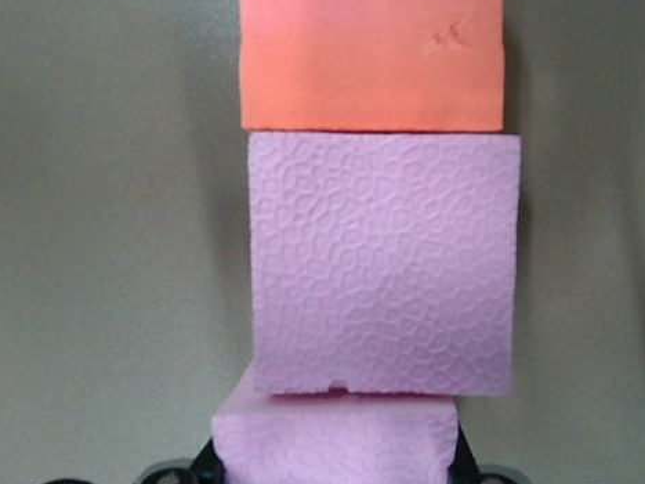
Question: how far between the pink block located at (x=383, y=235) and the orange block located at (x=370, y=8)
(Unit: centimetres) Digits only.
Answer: 4.9

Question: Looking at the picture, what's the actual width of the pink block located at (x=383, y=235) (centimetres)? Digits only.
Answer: 5.8

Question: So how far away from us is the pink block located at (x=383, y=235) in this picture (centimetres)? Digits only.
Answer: 11.8

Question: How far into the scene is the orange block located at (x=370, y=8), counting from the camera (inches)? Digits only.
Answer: 4.5

